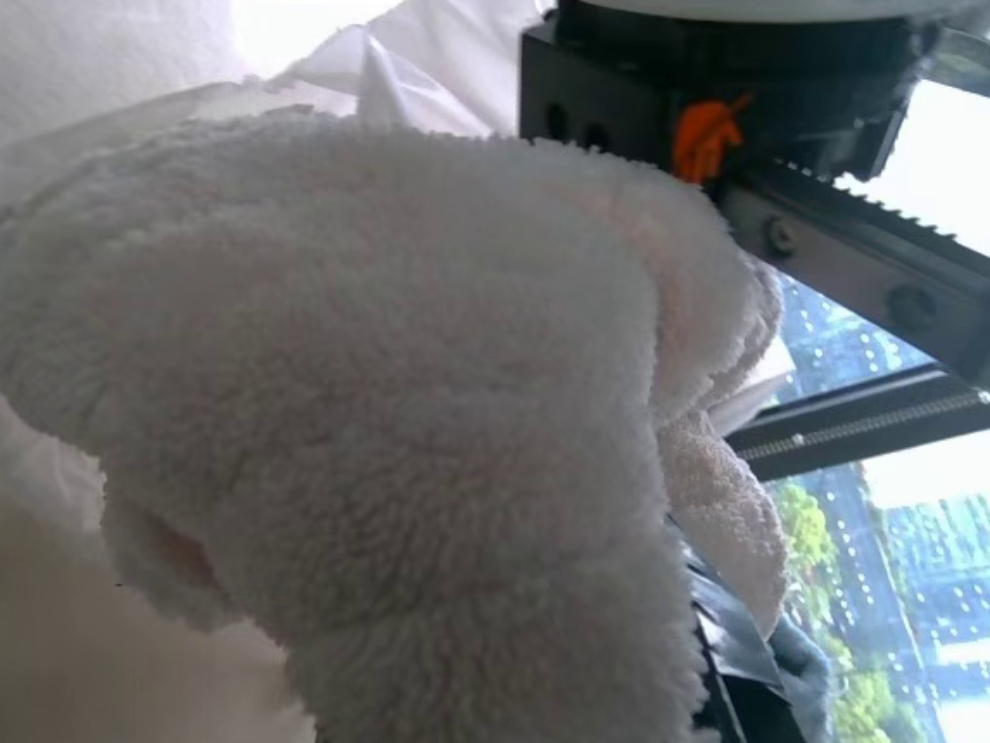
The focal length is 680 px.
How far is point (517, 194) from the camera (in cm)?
6.8
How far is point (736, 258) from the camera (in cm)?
8.4
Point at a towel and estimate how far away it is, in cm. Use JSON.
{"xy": [372, 368], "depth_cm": 5.5}
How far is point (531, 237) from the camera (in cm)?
6.4
